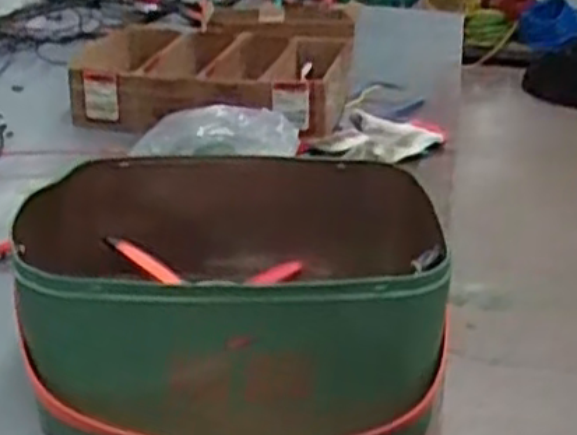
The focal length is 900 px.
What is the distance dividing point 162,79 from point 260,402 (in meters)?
0.637

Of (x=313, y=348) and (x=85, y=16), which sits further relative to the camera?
(x=85, y=16)

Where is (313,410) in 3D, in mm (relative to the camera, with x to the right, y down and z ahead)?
(17, 134, 619)

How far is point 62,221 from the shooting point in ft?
2.348

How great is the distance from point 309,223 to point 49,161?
16.02 inches

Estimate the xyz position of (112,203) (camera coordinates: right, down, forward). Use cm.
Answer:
(-14.9, -1.2, 76.0)

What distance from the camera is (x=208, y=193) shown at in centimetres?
76.7

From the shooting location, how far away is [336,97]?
4.083 ft

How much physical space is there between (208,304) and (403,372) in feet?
0.501

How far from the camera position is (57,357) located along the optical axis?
586 millimetres

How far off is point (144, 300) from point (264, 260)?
26.1cm

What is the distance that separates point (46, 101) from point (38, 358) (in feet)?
2.287

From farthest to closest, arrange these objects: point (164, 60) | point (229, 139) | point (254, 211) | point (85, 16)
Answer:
point (85, 16)
point (164, 60)
point (229, 139)
point (254, 211)

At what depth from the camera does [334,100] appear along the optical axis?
4.095 feet

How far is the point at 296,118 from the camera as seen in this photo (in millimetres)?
1125

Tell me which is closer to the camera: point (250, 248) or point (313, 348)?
point (313, 348)

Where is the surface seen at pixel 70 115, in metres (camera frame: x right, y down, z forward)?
(-0.278, -0.129, 1.150)

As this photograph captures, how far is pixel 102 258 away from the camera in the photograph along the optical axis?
730 millimetres

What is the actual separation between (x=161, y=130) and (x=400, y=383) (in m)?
0.544

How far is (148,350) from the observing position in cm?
58.0

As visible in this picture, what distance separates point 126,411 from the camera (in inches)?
23.71

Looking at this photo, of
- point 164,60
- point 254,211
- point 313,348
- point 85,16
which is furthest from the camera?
point 85,16

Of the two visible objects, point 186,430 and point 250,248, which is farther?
point 250,248
